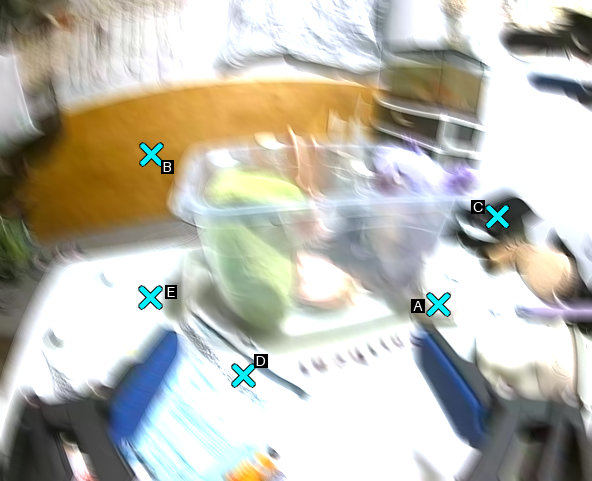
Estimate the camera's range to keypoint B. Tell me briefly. Measured from the camera, keypoint B is 37 inches away.
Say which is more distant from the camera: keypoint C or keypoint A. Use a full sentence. Between keypoint C and keypoint A, the object deeper in the scene is keypoint C.
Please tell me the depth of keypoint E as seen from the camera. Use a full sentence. In this image, the depth of keypoint E is roughly 17 inches.
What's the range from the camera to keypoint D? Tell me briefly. The camera is separated from keypoint D by 12 inches.
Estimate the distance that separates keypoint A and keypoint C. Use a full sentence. Keypoint A and keypoint C sit about 17 inches from each other.
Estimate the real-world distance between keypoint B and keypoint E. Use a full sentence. Measured in 3D, the distance from keypoint B to keypoint E is 30 inches.
